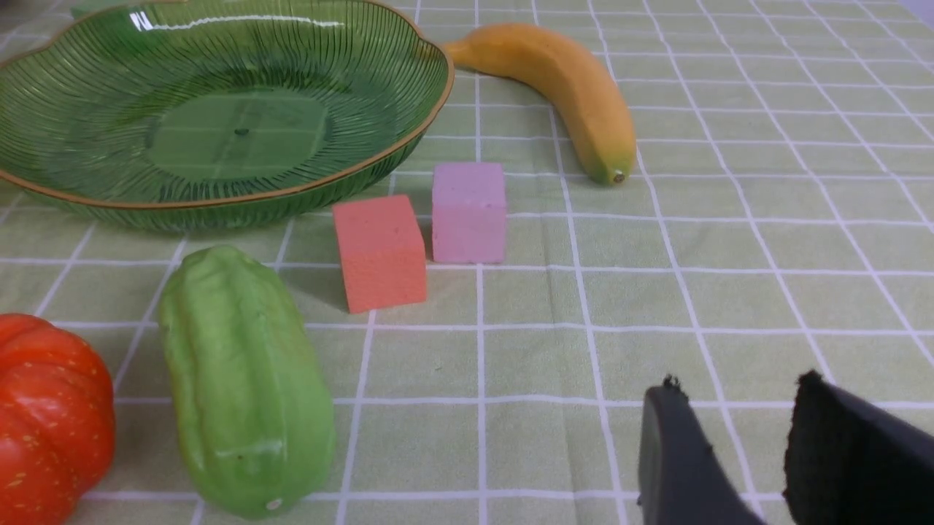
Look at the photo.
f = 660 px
> How long is the orange cube near (381, 243) please?
~4.9 centimetres.
> Distance of the gourd near (251, 396) from the lens?
~21.0 centimetres.
> how far away is the orange cube near (381, 243) from the camera in this shot
~27.8 centimetres.
> Looking at the orange cube near (381, 243), how wide is it?
~3.5 centimetres.
